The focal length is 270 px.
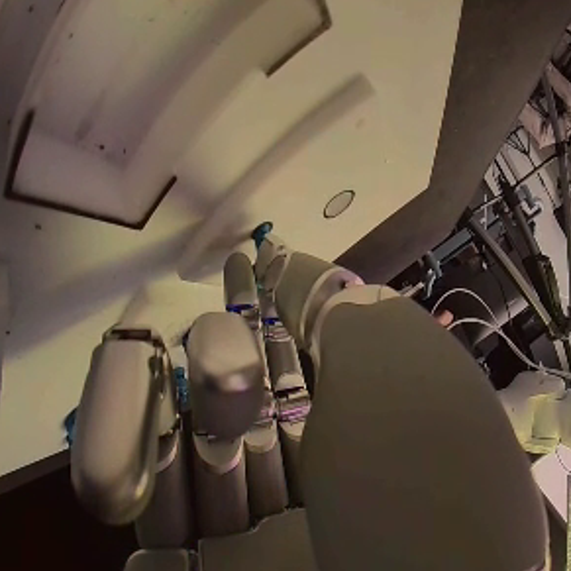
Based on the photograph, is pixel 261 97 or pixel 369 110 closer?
pixel 261 97

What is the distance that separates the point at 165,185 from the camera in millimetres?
70

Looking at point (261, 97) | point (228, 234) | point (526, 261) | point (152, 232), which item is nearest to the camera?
point (261, 97)

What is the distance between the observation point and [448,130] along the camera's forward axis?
0.164 metres

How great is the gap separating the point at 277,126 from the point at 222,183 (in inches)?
1.10

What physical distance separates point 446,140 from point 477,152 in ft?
0.292

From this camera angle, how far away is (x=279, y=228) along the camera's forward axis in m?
0.149

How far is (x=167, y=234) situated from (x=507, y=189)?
0.733m

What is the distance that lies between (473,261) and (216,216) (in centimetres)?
149.4

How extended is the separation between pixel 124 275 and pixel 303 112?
0.093 meters

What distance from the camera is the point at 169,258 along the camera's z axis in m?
0.123

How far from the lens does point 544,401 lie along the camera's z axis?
0.928 feet

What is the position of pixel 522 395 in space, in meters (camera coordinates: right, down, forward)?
(0.405, 0.135, 0.314)

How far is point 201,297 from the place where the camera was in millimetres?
164

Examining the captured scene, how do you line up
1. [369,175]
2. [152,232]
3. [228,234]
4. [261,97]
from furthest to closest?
[369,175] → [228,234] → [152,232] → [261,97]

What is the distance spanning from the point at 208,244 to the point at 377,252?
10.56 inches

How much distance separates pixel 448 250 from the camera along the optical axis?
45.45 inches

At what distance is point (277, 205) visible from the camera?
0.130m

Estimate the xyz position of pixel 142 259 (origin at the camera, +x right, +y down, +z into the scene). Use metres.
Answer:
(-0.064, -0.011, 0.112)

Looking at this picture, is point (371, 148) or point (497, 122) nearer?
point (371, 148)

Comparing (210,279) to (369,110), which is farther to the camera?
(210,279)

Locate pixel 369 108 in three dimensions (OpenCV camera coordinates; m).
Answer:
(0.036, -0.067, 0.111)

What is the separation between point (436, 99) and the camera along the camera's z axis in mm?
127
